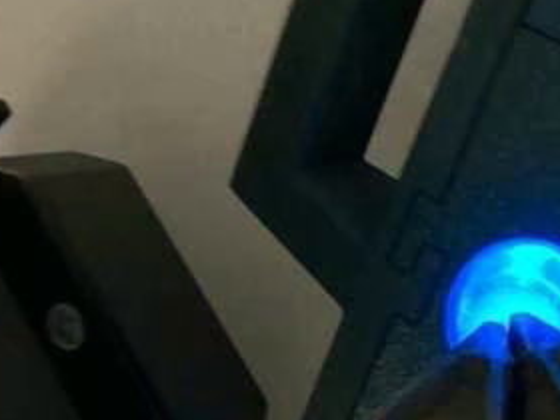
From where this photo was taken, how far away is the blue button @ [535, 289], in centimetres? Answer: 14.6 centimetres from the camera.
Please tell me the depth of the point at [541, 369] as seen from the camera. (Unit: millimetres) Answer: 110 millimetres from the camera.
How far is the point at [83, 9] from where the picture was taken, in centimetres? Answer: The point at [83, 9] sits about 32.8 centimetres away.
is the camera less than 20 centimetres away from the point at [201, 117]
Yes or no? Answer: no
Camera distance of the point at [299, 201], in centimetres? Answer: Roughly 18.1 centimetres from the viewpoint.
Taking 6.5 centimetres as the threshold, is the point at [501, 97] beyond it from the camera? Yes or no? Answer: yes
